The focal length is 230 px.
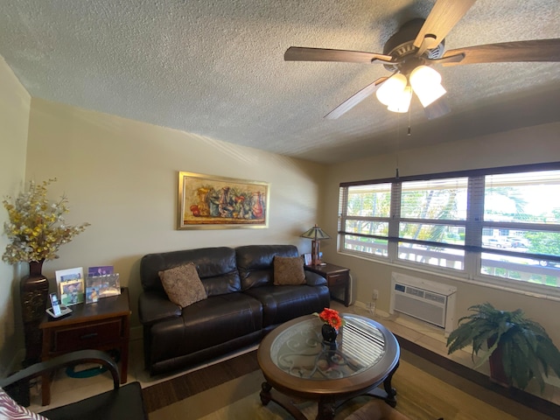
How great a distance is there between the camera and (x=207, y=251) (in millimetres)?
2922

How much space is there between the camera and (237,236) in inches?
133

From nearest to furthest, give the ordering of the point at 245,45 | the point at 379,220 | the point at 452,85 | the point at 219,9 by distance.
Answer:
the point at 219,9 < the point at 245,45 < the point at 452,85 < the point at 379,220

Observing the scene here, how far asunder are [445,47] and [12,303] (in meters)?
3.60

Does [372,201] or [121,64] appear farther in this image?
[372,201]

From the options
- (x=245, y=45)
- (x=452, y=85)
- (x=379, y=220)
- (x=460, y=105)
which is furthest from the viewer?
(x=379, y=220)

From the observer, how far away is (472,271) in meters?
2.66

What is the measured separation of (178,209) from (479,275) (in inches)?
142

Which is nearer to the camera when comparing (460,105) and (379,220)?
(460,105)

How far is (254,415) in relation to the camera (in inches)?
65.2

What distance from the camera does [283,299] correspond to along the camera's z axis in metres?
2.68

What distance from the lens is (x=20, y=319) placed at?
2031 millimetres

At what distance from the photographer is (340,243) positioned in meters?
4.16

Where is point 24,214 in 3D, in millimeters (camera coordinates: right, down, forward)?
(-1972, 37, 1788)

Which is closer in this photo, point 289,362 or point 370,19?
point 370,19

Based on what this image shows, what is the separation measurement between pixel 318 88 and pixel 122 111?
1937 mm

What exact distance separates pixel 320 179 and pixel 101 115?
331 centimetres

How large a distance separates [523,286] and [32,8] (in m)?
4.20

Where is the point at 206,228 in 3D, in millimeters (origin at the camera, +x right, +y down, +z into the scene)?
(-984, 250, 3090)

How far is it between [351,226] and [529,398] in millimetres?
2608

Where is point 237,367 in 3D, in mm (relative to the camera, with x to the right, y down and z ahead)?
(-394, 1468, 2156)

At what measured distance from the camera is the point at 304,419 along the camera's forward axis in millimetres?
1495

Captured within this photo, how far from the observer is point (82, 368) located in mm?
2008
